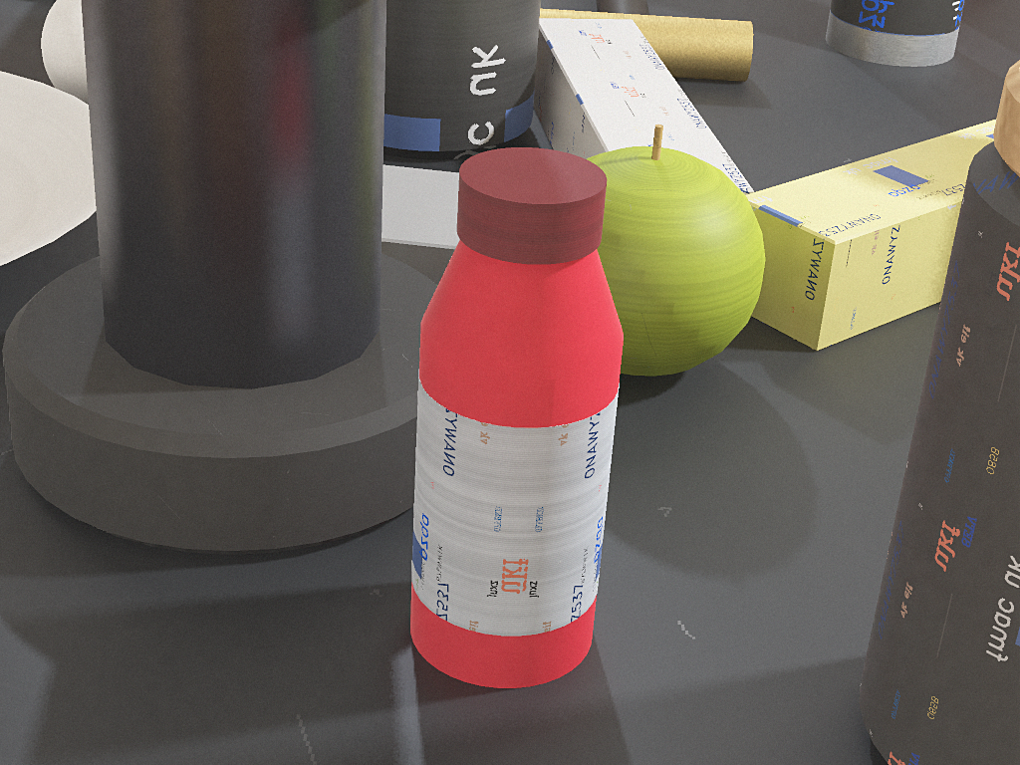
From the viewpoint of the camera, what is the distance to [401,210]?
1.766ft

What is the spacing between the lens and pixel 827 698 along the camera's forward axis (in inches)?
14.62

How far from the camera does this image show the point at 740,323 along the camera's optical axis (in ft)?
1.57

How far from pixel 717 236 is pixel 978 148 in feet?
0.54

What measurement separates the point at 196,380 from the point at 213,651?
2.84 inches

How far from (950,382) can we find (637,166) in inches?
7.16

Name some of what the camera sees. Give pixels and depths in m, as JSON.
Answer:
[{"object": "bottle", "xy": [515, 424], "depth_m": 0.334}]

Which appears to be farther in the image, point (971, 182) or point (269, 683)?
point (269, 683)

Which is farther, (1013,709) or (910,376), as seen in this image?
(910,376)

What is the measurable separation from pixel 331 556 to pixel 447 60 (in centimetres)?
26.7

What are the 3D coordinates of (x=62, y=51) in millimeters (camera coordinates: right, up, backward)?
(-172, 127, -624)

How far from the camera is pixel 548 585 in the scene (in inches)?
14.02

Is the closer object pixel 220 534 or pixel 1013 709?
pixel 1013 709

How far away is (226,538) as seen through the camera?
0.40 meters

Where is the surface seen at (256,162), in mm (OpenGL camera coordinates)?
(-59, 51, -380)

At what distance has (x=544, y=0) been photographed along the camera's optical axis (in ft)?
2.76

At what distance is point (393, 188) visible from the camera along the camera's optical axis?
0.55 m

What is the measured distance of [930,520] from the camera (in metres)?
0.32
